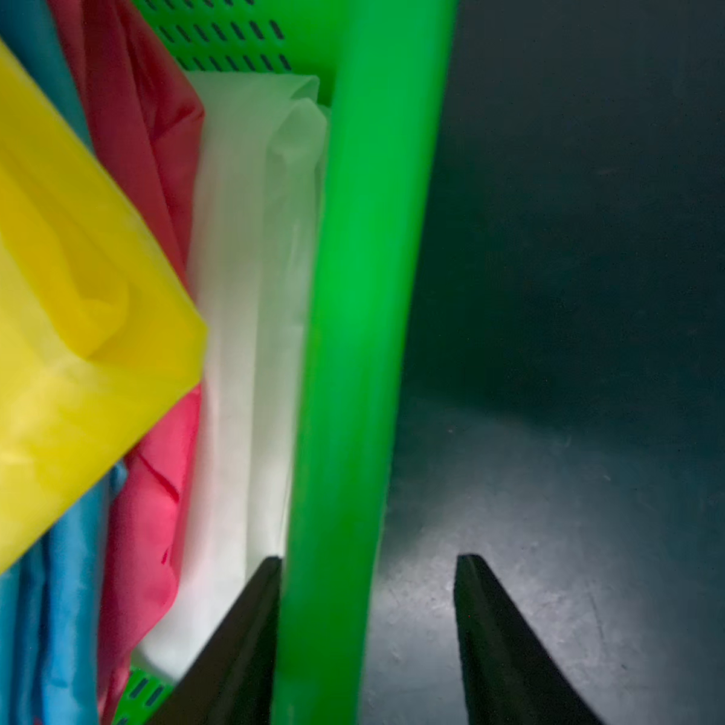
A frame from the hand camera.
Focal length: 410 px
Input: Figure out whether the green basket at (246, 36) lies left or right of the hand.
Output: Left
Input: Let me know the depth of the green basket at (246, 36). Round it.
Output: Around 5 inches
Input: Up or down from the gripper's aim in the wrist cam: how far to the green basket at (246, 36)? Round it.
Output: 4 inches up
